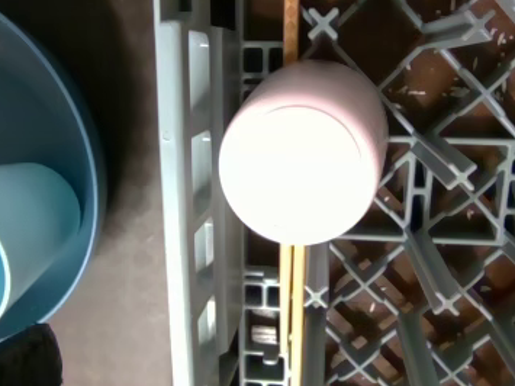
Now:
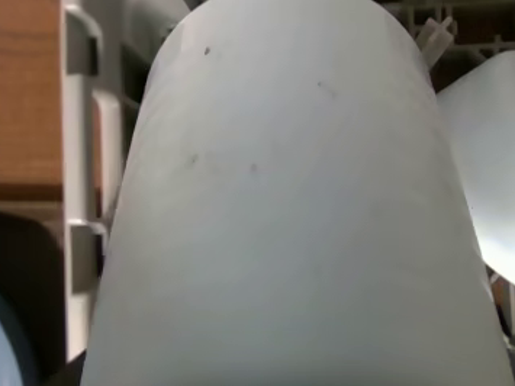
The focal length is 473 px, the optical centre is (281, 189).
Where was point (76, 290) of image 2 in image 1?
[166, 17]
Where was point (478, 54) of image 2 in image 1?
out of view
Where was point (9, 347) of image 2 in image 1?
[73, 106]
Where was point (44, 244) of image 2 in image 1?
[95, 4]
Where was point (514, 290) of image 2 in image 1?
out of view
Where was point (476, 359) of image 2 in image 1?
on the gripper
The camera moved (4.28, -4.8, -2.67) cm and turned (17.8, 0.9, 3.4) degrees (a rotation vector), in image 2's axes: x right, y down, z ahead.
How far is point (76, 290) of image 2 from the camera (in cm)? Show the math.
Same point in image 1: (166, 17)
Lens distortion: small
Corrected for the turn = (166, 17) rotated by (-17.8, -0.9, -3.4) degrees = (160, 177)
Parallax in y = 177 - 290 = -113 px
Pixels from centre = 177 - 189 = -12 px
Depth = (focal length × move down - pixels from centre × move ahead) / parallax = (473 × (-4.8) - (-12) × (-2.67)) / (-113) = (-2270.4 - 32.04) / (-113) = -2302.44 / (-113) = 20.4 cm
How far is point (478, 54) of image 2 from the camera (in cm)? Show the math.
Same point in image 1: out of view, so can't triangulate
Estimated depth ≈ 26.9 cm
